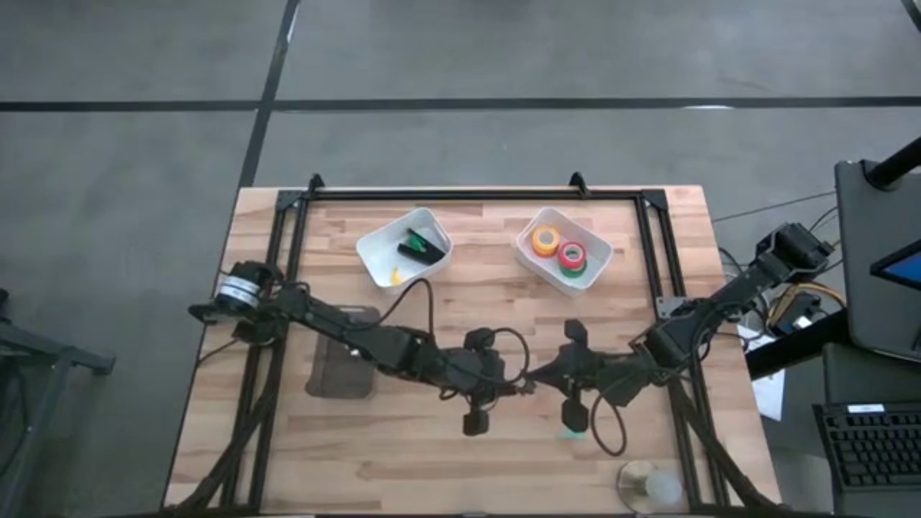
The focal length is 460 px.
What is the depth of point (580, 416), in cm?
74.5
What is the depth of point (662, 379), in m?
0.691
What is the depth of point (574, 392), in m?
0.781
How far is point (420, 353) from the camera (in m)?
0.713
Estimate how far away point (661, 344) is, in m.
0.706
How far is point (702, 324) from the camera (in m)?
0.693
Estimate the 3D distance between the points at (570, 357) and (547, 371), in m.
0.109
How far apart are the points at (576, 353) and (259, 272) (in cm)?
51.6
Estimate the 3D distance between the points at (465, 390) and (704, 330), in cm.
38.5
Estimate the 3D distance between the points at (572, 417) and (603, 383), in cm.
9.6
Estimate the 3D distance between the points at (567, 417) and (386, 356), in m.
0.307
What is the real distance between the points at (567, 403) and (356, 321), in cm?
36.7
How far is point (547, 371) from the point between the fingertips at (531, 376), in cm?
3.3
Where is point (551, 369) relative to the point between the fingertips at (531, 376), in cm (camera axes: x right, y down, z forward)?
3.2, -2.0, -2.7
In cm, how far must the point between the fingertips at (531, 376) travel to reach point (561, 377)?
7.2
